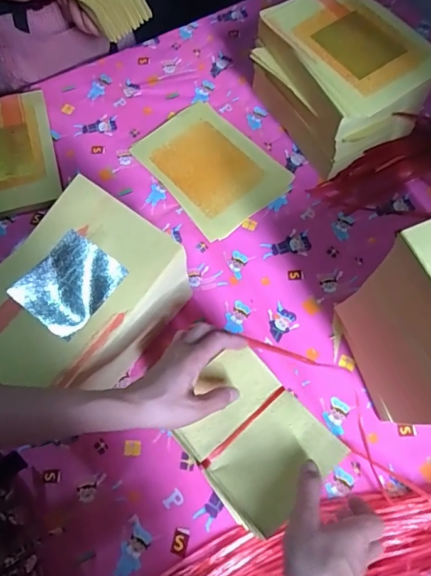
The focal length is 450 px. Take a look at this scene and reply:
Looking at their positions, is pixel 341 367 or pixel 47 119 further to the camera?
pixel 47 119

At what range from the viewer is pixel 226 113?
766 mm

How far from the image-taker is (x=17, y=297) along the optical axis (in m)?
0.474

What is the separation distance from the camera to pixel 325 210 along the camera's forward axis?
2.330 feet

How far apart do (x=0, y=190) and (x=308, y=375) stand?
0.556m

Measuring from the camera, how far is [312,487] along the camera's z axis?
0.418m

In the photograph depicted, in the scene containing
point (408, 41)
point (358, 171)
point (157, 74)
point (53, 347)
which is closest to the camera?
point (53, 347)

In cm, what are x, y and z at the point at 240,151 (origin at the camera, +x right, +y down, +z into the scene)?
(4.2, -23.0, 74.4)

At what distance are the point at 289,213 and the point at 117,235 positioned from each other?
315 millimetres

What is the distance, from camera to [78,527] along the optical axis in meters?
0.557

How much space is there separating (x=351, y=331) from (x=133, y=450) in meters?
0.317

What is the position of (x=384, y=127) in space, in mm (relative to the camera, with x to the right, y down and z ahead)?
(249, -237, 659)

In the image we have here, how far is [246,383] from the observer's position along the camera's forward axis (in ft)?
1.633

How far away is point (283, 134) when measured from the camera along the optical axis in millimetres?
753

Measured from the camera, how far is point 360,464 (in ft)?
1.942

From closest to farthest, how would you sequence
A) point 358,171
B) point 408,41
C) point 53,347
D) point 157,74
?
point 53,347
point 408,41
point 358,171
point 157,74

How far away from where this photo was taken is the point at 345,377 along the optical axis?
62.9 cm

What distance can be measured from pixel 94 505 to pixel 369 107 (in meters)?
0.623

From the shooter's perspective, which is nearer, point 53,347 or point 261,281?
point 53,347

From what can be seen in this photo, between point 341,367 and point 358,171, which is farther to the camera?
point 358,171

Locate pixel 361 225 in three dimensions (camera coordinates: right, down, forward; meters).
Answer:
(0.226, -0.097, 0.701)

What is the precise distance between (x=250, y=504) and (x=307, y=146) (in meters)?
0.517

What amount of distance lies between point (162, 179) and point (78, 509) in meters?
0.483
